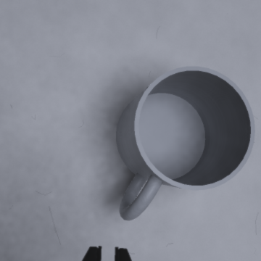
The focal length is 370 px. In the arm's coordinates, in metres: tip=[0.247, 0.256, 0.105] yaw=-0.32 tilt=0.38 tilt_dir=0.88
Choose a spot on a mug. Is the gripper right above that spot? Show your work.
Mug: at (183, 135)
Where the gripper would land: (84, 208)
Offset right in the picture ~ 0.086 m
Offset up in the picture ~ 0.068 m
Picture right, in the arm's axes = (cos(yaw), sin(yaw)) = (cos(-0.32), sin(-0.32)) = (0.949, -0.315)
Picture up, in the arm's axes = (-sin(yaw), cos(yaw)) = (0.315, 0.949)
Move = offset right * picture right + offset up * picture up = 0.086 * (0.949, -0.315) + 0.068 * (0.315, 0.949) = (0.103, 0.037) m
Target = tip + move = (0.247, 0.256) + (0.103, 0.037) = (0.350, 0.293) m
Length of the move = sqrt(0.103**2 + 0.037**2) = 0.109 m
Lined up (within 0.02 m)? 0.109 >= 0.02, so no
